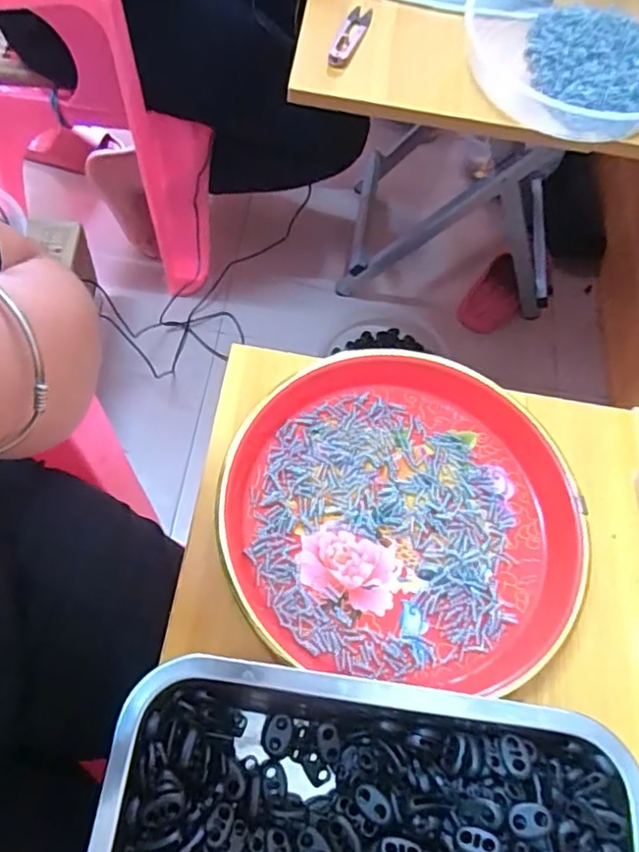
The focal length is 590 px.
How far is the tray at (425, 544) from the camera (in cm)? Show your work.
Opposite edges: (216, 527), (588, 529)
Physical size ≈ 24.4 cm
Size in the image = sqrt((588 - 216)^2 + (529 - 527)^2) = 372 px
Distance from the camera = focal length * physical size / size in the image = 590 * 24.4 / 372 = 38.7 cm
